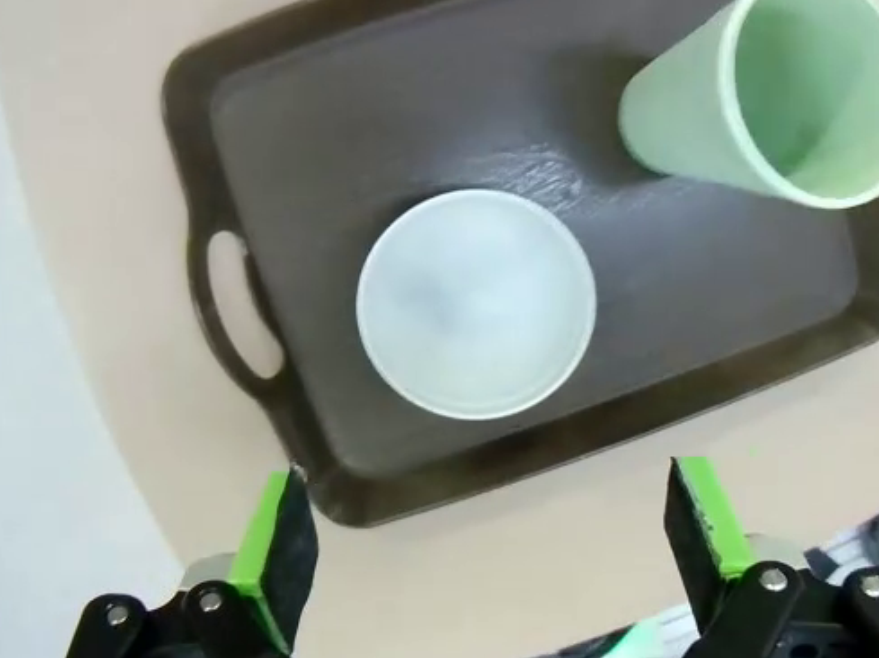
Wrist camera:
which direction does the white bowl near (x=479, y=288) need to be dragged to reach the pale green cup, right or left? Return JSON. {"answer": "right"}
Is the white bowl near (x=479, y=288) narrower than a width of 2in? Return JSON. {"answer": false}
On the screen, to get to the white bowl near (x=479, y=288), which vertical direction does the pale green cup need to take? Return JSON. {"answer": "down"}
